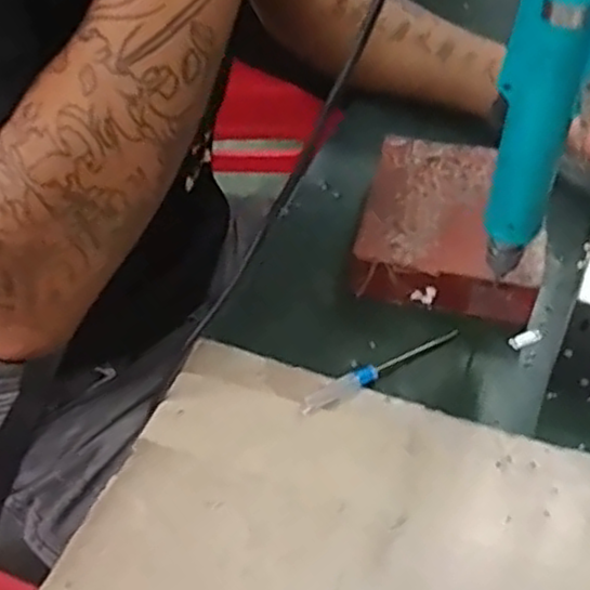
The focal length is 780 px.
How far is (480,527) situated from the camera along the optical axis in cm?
42.9

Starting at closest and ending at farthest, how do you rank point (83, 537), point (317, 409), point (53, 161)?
point (53, 161) < point (83, 537) < point (317, 409)

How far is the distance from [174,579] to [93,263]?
0.561ft

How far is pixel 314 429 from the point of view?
0.476 metres

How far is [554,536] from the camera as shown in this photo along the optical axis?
0.424m

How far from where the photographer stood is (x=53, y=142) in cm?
38.7

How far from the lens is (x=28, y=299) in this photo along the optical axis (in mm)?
419

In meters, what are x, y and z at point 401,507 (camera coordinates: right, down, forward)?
(0.061, 0.121, 0.439)

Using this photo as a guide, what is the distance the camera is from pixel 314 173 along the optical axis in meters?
0.642

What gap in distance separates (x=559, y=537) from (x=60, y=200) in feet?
1.044

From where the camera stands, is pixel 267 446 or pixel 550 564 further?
pixel 267 446

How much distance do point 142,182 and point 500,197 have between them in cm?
19.4

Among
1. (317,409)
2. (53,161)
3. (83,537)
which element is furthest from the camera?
(317,409)

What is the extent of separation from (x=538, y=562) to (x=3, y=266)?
1.041ft

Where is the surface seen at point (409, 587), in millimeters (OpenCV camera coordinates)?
(61, 156, 408)

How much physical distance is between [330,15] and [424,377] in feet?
1.185

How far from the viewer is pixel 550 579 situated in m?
0.406

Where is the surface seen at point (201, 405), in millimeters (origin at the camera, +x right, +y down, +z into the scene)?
(-56, 68, 489)

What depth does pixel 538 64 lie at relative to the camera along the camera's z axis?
371 millimetres

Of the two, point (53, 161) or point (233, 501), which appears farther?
point (233, 501)

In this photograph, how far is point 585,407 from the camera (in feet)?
1.605

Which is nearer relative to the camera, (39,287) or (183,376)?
(39,287)
